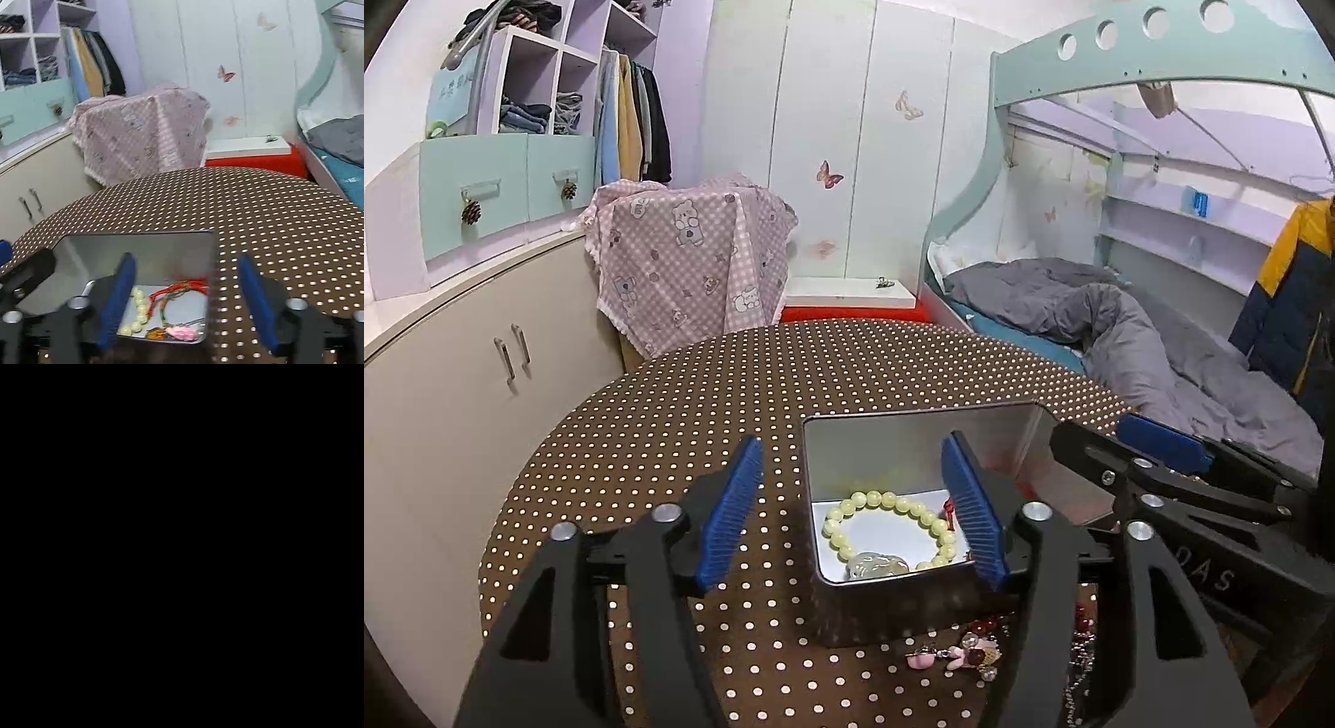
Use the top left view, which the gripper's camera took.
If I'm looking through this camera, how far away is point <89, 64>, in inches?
Its depth is about 48.3 in.
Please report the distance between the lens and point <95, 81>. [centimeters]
Maybe 127.6 cm.
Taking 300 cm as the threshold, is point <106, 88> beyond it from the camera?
no
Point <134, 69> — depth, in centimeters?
It's roughly 155.2 cm from the lens.
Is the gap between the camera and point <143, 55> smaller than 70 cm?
no
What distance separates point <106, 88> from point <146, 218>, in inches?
That's roughly 51.6 in.
